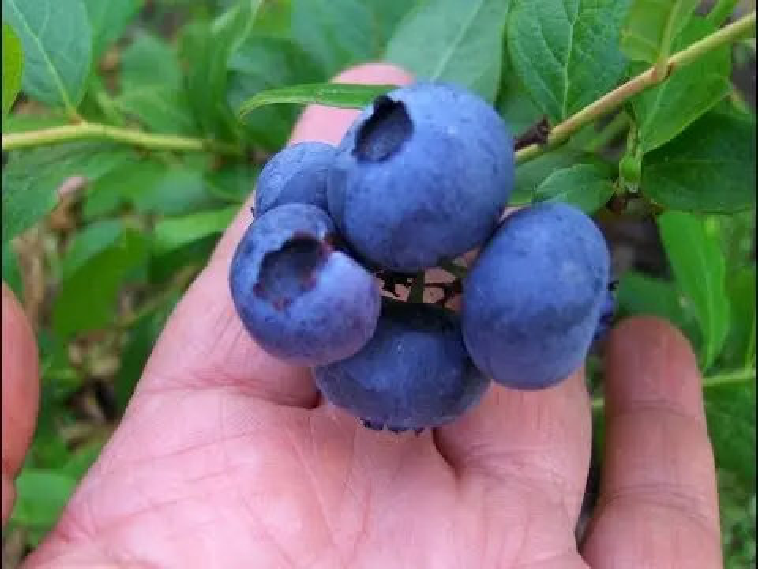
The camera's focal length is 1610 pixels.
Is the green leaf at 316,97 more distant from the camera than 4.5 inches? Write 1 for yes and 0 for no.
1
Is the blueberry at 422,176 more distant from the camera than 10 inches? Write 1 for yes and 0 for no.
0
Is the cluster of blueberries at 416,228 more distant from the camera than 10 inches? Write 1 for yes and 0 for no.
0
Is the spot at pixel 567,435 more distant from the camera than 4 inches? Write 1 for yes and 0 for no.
1
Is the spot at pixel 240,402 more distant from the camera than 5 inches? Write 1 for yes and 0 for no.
1
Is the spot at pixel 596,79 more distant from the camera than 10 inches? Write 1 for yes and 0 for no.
0
